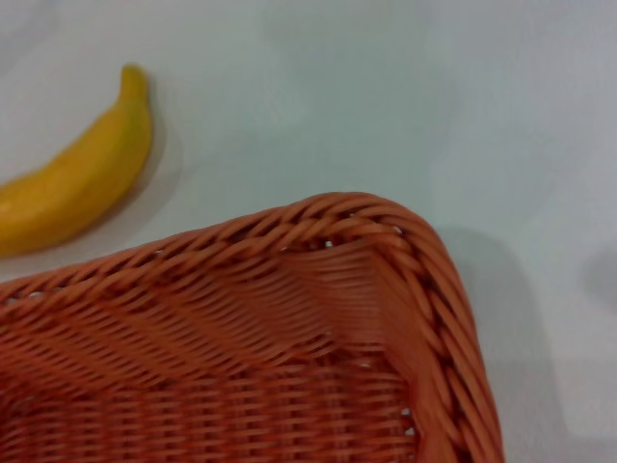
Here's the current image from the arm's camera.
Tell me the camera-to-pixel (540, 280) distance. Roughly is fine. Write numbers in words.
Eleven inches
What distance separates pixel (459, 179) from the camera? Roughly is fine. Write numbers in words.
Twelve inches
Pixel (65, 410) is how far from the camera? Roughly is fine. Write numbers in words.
Eleven inches
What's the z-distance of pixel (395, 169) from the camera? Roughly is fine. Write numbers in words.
Twelve inches
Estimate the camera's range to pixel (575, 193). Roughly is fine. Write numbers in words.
Eleven inches
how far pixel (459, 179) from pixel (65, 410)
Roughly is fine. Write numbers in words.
Nine inches
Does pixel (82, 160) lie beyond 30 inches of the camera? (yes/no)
No
